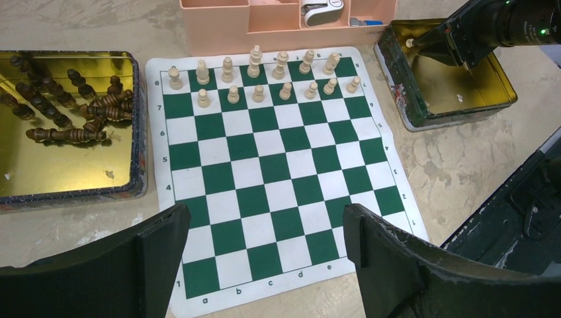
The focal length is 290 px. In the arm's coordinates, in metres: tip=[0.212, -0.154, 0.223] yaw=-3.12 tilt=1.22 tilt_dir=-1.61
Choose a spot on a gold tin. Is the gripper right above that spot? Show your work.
Gold tin: at (66, 172)
Where the gripper would land: (249, 248)
Gap right in the picture ≈ -0.217 m
Gap up in the picture ≈ 0.079 m
Picture right, in the arm's axes = (cos(yaw), sin(yaw)) = (cos(-3.12), sin(-3.12)) = (-1.000, -0.022)
Picture up, in the arm's axes = (-sin(yaw), cos(yaw)) = (0.022, -1.000)
Move = gap right * picture right + gap up * picture up = -0.217 * (-1.000, -0.022) + 0.079 * (0.022, -1.000) = (0.219, -0.074) m
Target = tip + move = (0.212, -0.154) + (0.219, -0.074) = (0.431, -0.228) m
Length of the move = sqrt(0.219^2 + (-0.074)^2) = 0.231 m
Lined up (within 0.02 m)? 0.231 >= 0.02, so no
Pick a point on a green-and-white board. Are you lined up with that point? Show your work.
Green-and-white board: at (278, 172)
Where the gripper would land: (249, 248)
Gap right in the picture ≈ 0.034 m
Gap up in the picture ≈ 0.096 m
Picture right, in the arm's axes = (cos(yaw), sin(yaw)) = (cos(-3.12), sin(-3.12)) = (-1.000, -0.022)
Picture up, in the arm's axes = (-sin(yaw), cos(yaw)) = (0.022, -1.000)
Move = gap right * picture right + gap up * picture up = 0.034 * (-1.000, -0.022) + 0.096 * (0.022, -1.000) = (-0.032, -0.097) m
Target = tip + move = (0.212, -0.154) + (-0.032, -0.097) = (0.180, -0.251) m
Length of the move = sqrt((-0.032)^2 + (-0.097)^2) = 0.102 m
Lined up (within 0.02 m)? 0.102 >= 0.02, so no
